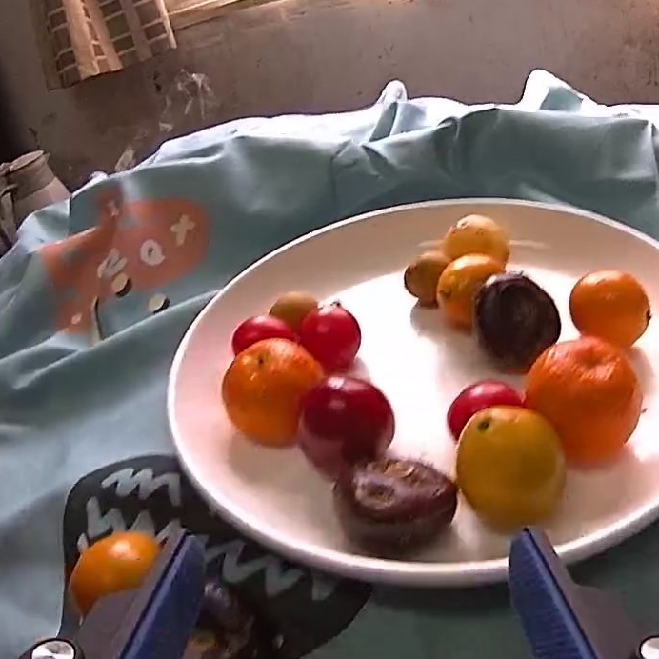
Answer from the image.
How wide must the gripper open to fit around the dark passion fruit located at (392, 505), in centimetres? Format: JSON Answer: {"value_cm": 4.0}
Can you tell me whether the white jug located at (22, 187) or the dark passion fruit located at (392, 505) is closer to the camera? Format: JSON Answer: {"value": "dark passion fruit"}
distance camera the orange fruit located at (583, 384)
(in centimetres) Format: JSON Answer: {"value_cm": 19.6}
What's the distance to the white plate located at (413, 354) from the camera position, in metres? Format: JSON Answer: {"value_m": 0.285}
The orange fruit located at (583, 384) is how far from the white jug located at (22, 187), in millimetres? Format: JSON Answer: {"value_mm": 1035}
